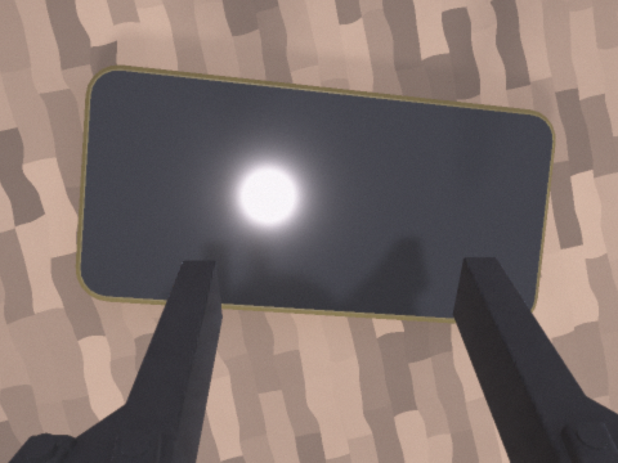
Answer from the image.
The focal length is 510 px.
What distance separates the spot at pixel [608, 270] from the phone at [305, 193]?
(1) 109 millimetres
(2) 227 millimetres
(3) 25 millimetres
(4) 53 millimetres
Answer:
1
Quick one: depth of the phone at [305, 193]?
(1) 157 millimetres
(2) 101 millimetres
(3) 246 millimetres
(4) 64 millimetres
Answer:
1
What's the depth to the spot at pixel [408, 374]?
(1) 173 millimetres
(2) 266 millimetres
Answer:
1
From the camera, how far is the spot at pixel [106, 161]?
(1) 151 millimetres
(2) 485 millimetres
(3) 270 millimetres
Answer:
1
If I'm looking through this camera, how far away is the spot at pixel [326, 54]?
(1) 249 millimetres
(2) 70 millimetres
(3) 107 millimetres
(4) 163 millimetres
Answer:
4
